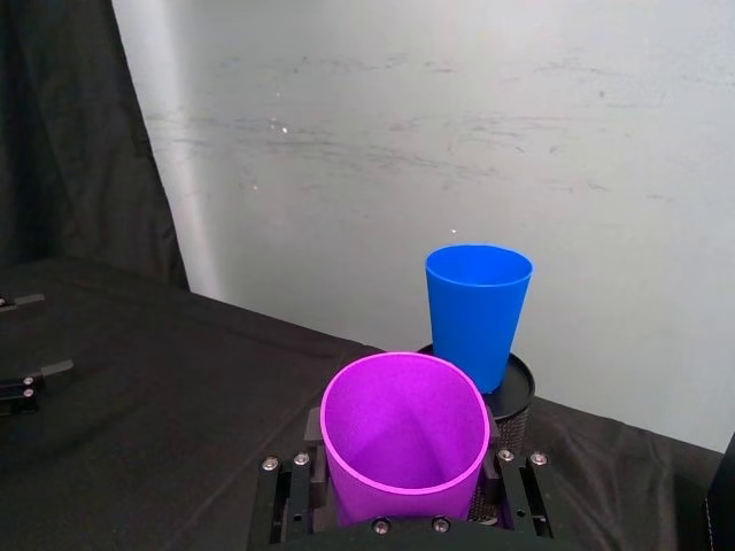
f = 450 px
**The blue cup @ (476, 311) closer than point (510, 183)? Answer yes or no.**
Yes

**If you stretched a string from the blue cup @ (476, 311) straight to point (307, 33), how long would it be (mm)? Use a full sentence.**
A straight line from the blue cup @ (476, 311) to point (307, 33) would be 633 mm long.

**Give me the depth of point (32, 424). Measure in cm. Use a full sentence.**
Along the camera's viewing axis, point (32, 424) is 40.2 cm out.

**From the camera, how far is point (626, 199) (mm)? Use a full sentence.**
Point (626, 199) lies at roughly 589 mm from the camera.

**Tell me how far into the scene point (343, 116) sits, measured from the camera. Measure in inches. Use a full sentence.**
Point (343, 116) is at a depth of 29.0 in.

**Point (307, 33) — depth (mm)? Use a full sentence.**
In camera coordinates, point (307, 33) has a depth of 713 mm.

